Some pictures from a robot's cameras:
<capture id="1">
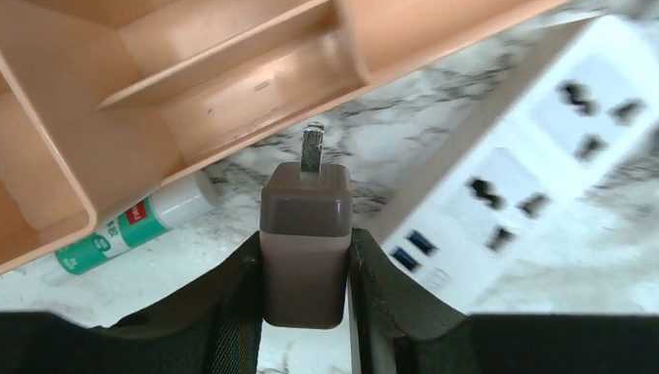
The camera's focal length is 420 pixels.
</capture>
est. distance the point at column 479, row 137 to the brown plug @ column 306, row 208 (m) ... 0.082
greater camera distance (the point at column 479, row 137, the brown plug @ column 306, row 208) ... point at column 479, row 137
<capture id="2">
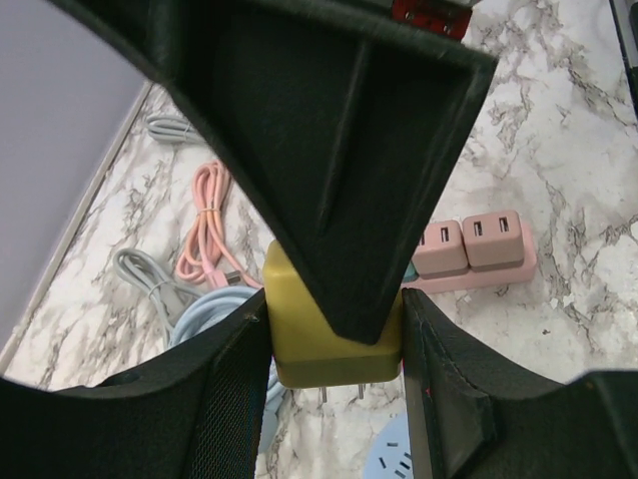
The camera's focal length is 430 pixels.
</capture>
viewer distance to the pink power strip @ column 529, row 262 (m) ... 0.321
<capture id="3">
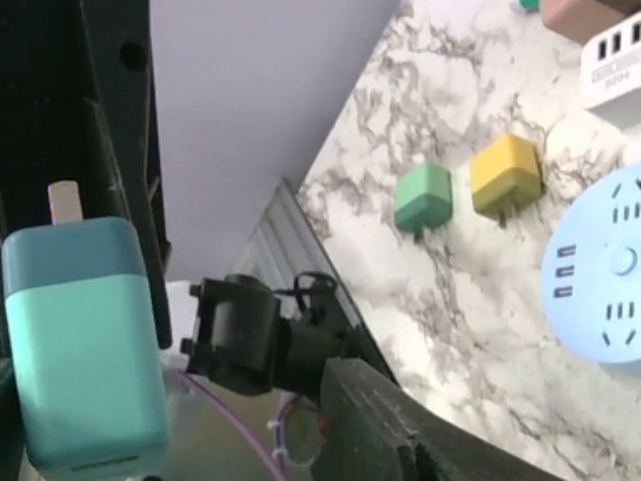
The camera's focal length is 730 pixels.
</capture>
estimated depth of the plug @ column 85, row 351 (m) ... 0.120
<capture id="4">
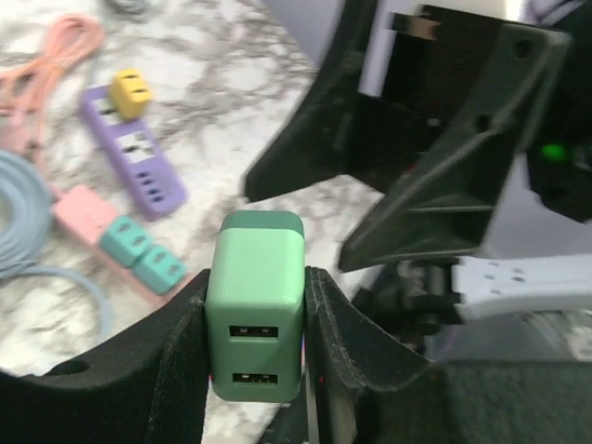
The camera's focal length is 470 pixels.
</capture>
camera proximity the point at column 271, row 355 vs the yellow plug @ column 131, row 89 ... point at column 271, row 355
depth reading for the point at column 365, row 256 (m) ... 0.195
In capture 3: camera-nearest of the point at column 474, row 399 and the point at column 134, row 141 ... point at column 134, row 141
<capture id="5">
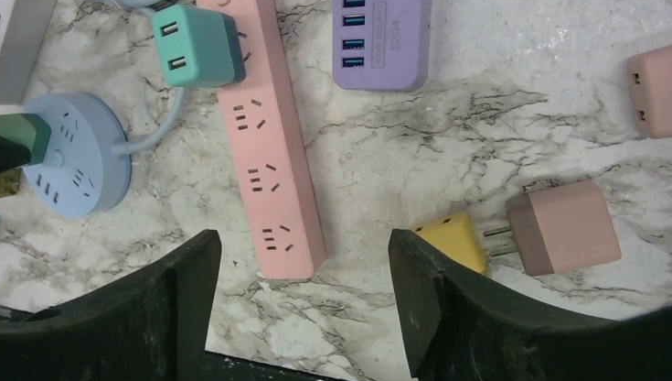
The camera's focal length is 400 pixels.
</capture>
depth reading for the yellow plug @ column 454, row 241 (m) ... 0.229
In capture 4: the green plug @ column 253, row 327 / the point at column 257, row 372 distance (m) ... 0.013
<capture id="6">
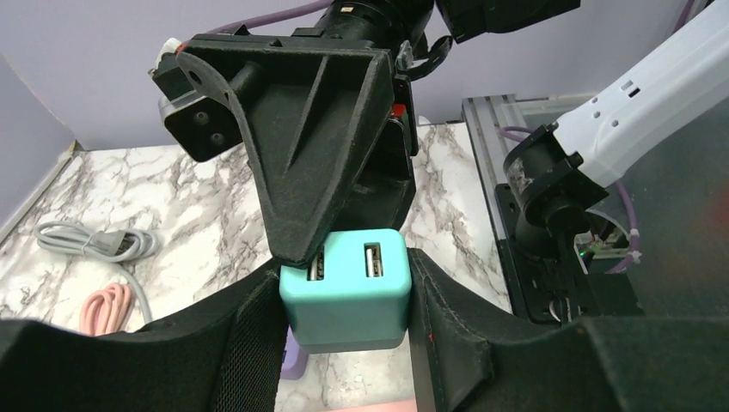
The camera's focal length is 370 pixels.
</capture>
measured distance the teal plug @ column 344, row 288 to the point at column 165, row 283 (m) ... 0.443
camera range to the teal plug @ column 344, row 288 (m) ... 0.110
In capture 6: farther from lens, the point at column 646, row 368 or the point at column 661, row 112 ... point at column 661, row 112
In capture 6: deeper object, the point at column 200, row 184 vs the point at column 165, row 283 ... point at column 200, row 184
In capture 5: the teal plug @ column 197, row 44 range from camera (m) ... 0.207
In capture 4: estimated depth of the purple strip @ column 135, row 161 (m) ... 0.507
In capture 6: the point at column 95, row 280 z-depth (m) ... 0.486
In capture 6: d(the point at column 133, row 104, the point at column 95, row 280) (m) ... 0.341
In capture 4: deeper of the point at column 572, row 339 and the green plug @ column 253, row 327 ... point at column 572, row 339
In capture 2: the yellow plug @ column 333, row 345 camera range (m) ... 0.130
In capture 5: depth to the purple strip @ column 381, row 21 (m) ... 0.209
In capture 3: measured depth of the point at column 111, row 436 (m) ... 0.119
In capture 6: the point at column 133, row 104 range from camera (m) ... 0.665
